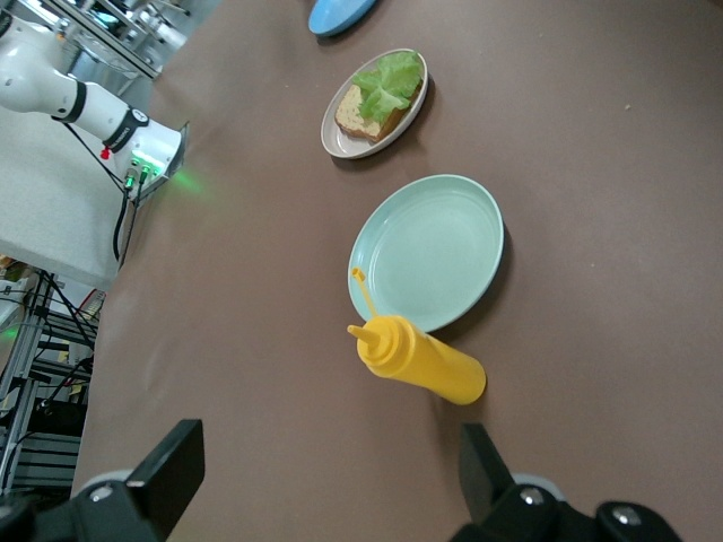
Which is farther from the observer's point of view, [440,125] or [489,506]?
[440,125]

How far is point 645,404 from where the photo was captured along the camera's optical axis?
0.33 meters

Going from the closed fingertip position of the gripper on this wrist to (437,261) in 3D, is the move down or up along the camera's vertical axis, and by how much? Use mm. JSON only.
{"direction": "up", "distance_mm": 73}

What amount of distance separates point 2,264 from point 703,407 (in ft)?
6.88

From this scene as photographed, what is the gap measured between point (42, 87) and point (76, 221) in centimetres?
43.5

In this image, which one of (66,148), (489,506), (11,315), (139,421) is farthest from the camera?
(11,315)

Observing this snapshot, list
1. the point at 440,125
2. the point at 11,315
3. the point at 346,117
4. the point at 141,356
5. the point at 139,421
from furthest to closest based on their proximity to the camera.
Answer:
the point at 11,315, the point at 141,356, the point at 139,421, the point at 346,117, the point at 440,125

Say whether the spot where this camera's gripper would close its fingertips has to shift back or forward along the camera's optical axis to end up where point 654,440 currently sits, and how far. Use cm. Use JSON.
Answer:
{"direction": "forward", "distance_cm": 15.3}

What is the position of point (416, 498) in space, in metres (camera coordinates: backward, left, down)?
(-0.406, -0.048, 0.211)

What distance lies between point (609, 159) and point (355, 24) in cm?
62.9

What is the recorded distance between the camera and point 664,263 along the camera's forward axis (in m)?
0.36

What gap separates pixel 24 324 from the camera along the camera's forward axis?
151.3cm

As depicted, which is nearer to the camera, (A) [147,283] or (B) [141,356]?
(B) [141,356]

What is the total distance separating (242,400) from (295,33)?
0.84m

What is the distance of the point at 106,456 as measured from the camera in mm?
768

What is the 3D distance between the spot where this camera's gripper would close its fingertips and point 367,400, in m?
0.33

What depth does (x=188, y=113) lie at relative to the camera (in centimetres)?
125.1

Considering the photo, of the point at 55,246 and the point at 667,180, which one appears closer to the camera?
the point at 667,180

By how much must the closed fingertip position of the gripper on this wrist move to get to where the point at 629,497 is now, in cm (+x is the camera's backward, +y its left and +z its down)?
(-14.8, -20.2, 10.2)

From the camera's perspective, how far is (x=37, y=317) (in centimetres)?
154.0

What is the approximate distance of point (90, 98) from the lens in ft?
3.33

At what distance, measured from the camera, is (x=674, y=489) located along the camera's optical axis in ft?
0.98

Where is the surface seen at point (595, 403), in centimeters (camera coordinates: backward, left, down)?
(-34.9, -18.6, 10.5)

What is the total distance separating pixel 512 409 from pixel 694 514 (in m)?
0.14

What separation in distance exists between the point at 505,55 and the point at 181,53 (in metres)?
1.40

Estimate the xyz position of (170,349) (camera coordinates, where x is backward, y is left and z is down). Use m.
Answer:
(-0.782, 0.349, 0.138)

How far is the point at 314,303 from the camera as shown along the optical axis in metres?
0.60
